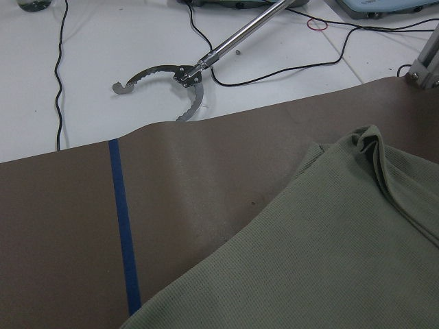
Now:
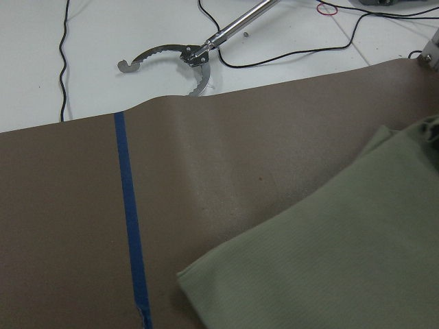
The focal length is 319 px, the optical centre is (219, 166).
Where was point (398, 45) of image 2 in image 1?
[388, 59]
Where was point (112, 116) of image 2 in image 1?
[107, 143]
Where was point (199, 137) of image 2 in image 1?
[192, 162]
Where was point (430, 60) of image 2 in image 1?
[417, 78]
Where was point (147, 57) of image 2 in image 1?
[141, 78]
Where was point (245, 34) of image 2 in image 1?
[237, 52]
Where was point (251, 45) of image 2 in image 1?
[243, 63]
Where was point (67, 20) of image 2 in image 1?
[62, 42]
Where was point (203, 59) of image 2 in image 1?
[196, 79]
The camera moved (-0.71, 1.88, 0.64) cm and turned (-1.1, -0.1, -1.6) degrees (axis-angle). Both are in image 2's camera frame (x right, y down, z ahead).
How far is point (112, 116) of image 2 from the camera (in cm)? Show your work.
Same point in image 1: (107, 143)
Lens distortion: small
With the camera's turn undone = (107, 143) rotated by (1.1, 0.1, 1.6) degrees = (108, 134)
Parallax in y = 134 - 116 = 18 px
Pixels from centre = 134 - 166 = -32 px
Depth = (focal length * move down - pixels from centre * move ahead) / parallax = (319 * 1.88 - (-32) * 0.64) / 18 = (599.72 - (-20.48)) / 18 = 620.2 / 18 = 34.5 cm
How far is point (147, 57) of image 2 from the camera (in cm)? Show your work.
Same point in image 1: (141, 78)
Lens distortion: small
With the camera's turn undone = (141, 78) rotated by (1.1, 0.1, 1.6) degrees = (144, 69)
Parallax in y = 69 - 57 = 12 px
Pixels from centre = 69 - 166 = -97 px
Depth = (focal length * move down - pixels from centre * move ahead) / parallax = (319 * 1.88 - (-97) * 0.64) / 12 = (599.72 - (-62.08)) / 12 = 661.8 / 12 = 55.1 cm
